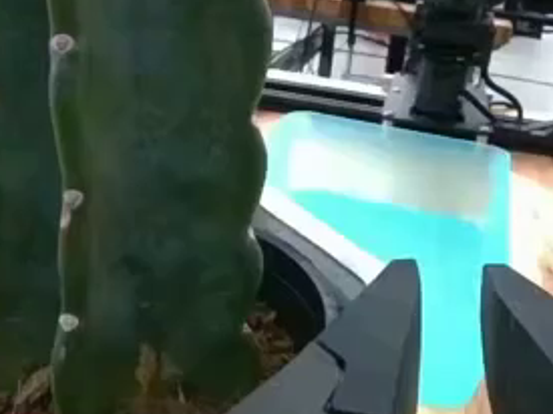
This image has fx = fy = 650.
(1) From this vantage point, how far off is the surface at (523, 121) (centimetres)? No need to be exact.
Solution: about 74 centimetres
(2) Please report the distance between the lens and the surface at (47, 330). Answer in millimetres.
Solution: about 172 millimetres
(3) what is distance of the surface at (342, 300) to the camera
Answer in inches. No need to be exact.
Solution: about 8 inches
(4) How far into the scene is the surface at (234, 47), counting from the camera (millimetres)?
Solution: about 146 millimetres
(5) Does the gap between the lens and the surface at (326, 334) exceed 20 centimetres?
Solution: no
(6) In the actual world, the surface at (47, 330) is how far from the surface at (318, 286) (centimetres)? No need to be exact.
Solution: about 7 centimetres
